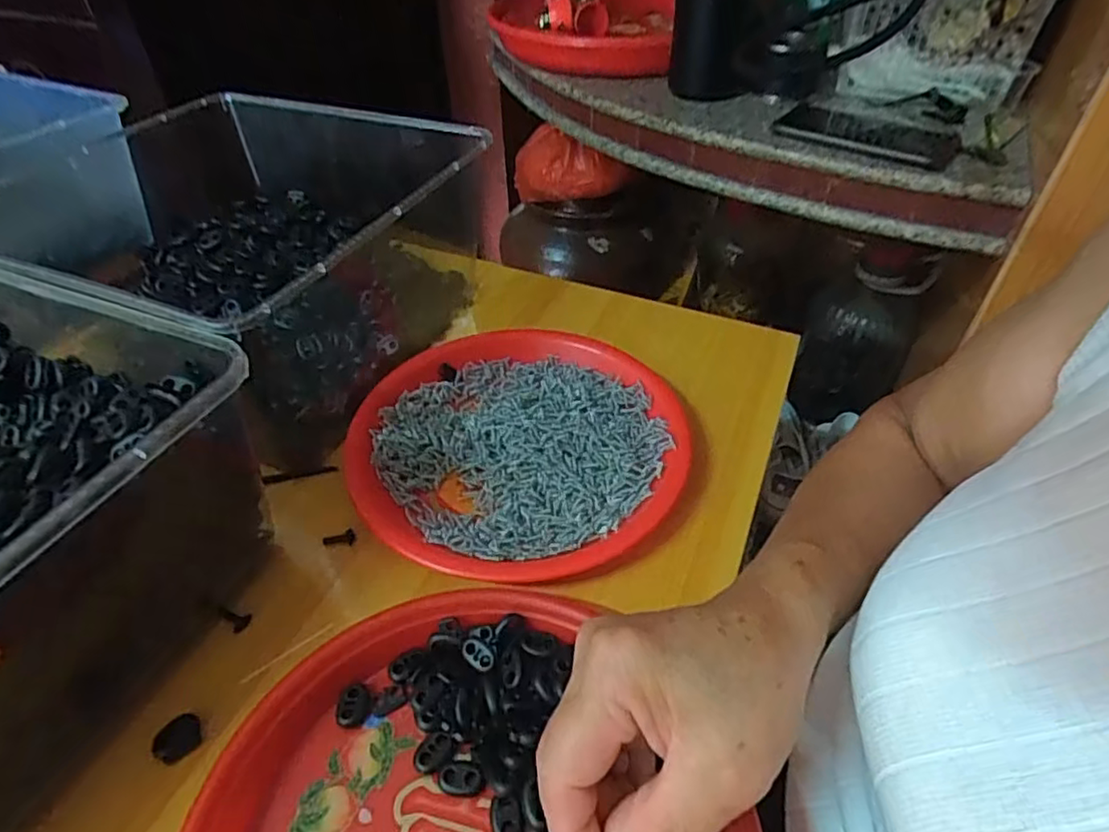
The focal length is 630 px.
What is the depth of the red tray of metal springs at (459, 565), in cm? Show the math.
Edge pixels: (341, 456), (694, 456)
Real span ≈ 24.3 cm
Span in the image = 694 - 341 = 353 px
Depth = focal length · real span / span in the image = 630 · 24.3 / 353 = 43.4 cm
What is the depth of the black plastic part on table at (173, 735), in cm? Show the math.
Edge pixels: (152, 756), (201, 720)
Real span ≈ 3.0 cm
Span in the image = √((201 - 152)² + (756 - 720)²) = 61 px
Depth = focal length · real span / span in the image = 630 · 3.0 / 61 = 31.0 cm
